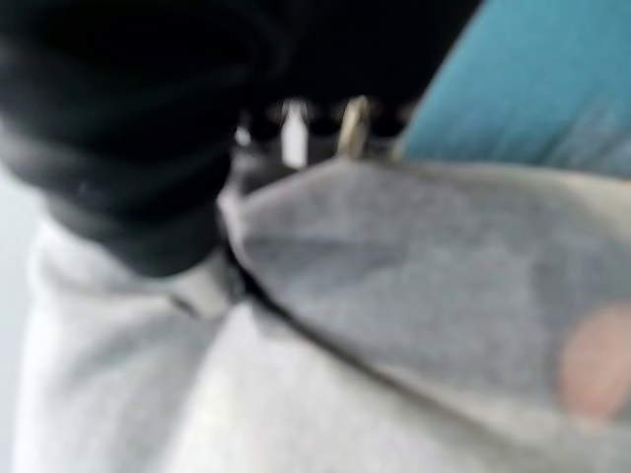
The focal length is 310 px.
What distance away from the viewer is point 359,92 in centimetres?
7.2

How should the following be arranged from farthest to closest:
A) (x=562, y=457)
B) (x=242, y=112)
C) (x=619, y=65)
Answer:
(x=619, y=65) → (x=562, y=457) → (x=242, y=112)

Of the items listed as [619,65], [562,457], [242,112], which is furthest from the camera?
[619,65]

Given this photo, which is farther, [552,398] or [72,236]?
[552,398]

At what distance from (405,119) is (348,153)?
2.8 cm

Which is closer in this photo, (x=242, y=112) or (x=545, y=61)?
(x=242, y=112)

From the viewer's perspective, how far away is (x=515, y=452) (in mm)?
93

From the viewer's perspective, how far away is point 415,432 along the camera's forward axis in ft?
0.302

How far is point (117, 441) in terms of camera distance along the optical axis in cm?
9.4

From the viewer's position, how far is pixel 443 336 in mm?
104

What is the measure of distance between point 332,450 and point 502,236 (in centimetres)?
9.8

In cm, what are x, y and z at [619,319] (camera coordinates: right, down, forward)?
(10.5, 2.2, 10.1)

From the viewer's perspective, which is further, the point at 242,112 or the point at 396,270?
the point at 396,270

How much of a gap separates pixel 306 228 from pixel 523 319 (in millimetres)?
83

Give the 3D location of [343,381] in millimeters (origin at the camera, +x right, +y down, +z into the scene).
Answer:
(14, 41, 99)

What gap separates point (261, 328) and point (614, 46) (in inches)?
10.02

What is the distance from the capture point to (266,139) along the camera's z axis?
4.91 inches

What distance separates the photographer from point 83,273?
0.108 m

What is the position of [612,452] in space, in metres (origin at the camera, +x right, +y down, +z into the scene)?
(0.093, 0.060, 0.090)

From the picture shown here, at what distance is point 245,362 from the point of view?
10.6 centimetres

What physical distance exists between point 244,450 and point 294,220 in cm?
7.7

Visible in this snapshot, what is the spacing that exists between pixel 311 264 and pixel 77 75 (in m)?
0.086

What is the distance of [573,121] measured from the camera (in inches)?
7.02
